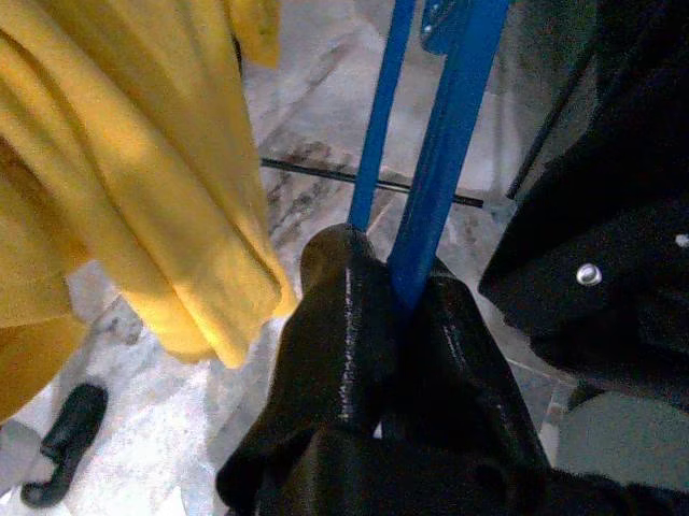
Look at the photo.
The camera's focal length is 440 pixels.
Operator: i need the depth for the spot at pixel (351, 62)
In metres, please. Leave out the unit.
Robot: 0.953
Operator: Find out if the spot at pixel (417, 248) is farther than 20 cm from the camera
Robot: No
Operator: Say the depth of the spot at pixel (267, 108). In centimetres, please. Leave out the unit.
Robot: 90.9
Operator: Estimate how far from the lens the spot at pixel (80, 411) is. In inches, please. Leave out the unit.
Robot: 26.3
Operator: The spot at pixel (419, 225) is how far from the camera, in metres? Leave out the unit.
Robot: 0.070
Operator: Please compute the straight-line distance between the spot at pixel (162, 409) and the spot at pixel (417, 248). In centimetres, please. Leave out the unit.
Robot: 75.1
